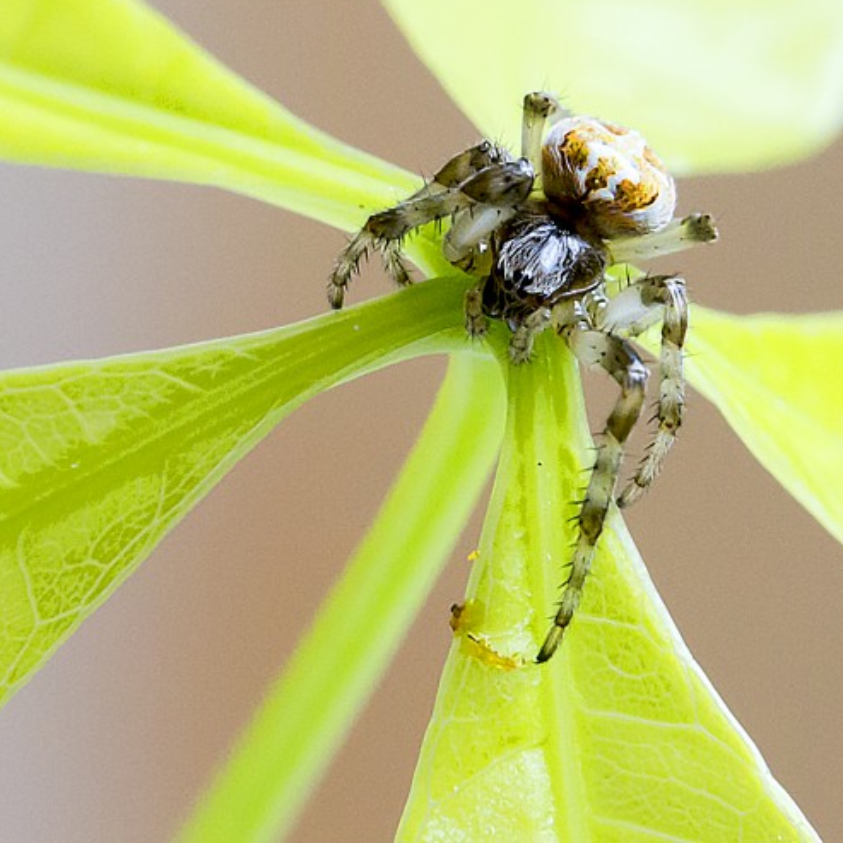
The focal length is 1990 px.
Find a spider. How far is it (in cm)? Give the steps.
Location: (560, 277)
Edges: (529, 98), (560, 642)
Size in the image = √((560 − 529)² + (642 − 98)²) = 545 px
Real size ≈ 1.5 cm
Depth = focal length × real size / size in the image = 1990 × 1.5 / 545 = 5.5 cm
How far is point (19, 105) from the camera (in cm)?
4.3
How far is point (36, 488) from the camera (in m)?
0.043
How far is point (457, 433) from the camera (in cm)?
4.9
